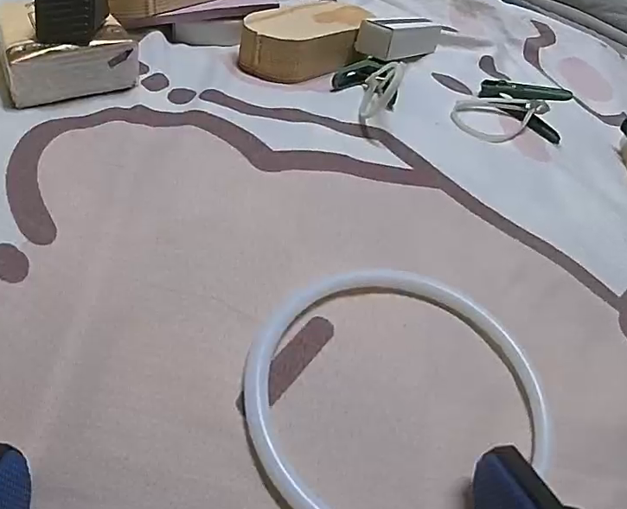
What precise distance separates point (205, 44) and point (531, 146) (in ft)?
0.584

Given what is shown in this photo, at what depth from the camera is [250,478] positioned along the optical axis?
0.104 meters

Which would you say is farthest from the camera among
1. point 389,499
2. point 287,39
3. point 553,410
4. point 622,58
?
point 622,58

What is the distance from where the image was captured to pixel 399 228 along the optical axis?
17.5 centimetres

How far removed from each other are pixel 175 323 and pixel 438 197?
0.371 feet

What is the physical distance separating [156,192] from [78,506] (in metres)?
0.101

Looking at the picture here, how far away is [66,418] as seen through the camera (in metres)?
0.101

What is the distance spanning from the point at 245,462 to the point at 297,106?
16.0cm

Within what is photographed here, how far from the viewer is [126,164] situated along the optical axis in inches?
6.61

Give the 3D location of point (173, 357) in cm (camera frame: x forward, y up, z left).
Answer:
(12.0, -2.4, 3.3)

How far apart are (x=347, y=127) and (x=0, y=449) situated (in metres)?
0.179

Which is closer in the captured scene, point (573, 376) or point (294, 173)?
point (573, 376)

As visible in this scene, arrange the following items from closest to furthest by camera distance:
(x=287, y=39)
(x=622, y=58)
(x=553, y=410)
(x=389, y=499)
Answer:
(x=389, y=499)
(x=553, y=410)
(x=287, y=39)
(x=622, y=58)

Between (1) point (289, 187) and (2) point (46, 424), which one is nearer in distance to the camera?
(2) point (46, 424)

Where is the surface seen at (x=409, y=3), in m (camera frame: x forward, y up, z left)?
(0.345, 0.178, -0.072)

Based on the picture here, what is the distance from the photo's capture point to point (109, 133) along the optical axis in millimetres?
179

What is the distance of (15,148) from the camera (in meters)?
0.162

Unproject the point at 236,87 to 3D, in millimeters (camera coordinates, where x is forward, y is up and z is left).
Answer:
(224, 74, 32)

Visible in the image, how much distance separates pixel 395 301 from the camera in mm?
150

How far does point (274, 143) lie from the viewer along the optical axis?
7.67 inches

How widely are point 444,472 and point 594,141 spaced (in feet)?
0.873

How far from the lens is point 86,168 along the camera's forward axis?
0.533 ft
